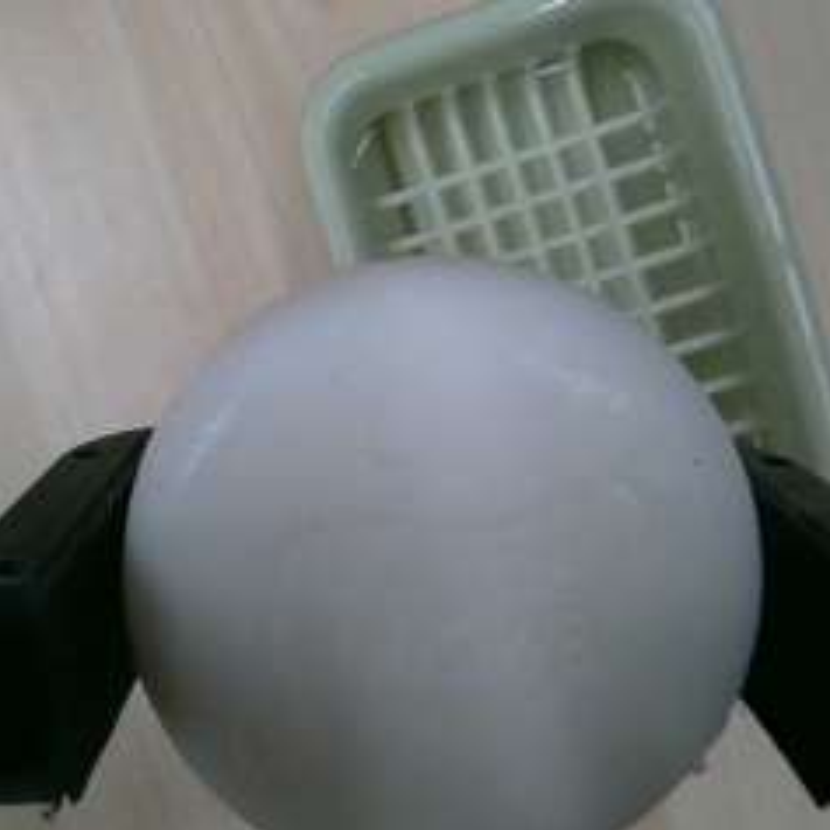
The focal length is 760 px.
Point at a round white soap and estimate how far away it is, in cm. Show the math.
Location: (443, 551)
Opposite edges: (127, 549), (758, 549)
Apparent size = 758 - 127 = 631 px
True size ≈ 6.0 cm
Depth = focal length × true size / apparent size = 760 × 6.0 / 631 = 7.2 cm
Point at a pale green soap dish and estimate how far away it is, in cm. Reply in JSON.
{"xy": [530, 131], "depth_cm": 15.8}
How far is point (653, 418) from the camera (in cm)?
6.8
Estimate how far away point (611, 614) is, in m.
0.068
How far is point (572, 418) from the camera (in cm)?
6.7
